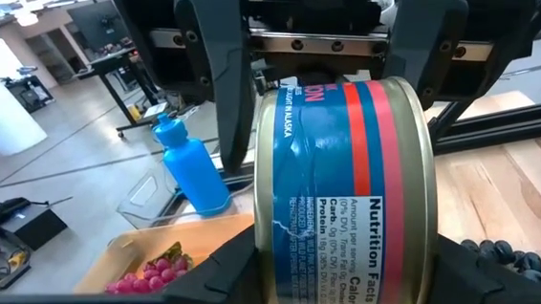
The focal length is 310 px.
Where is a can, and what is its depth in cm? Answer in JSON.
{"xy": [347, 205], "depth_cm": 7.7}
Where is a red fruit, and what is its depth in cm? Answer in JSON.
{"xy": [151, 272], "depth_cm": 43.4}
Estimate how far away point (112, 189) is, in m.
2.995
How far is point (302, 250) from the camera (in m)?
0.079
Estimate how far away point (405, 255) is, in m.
0.077
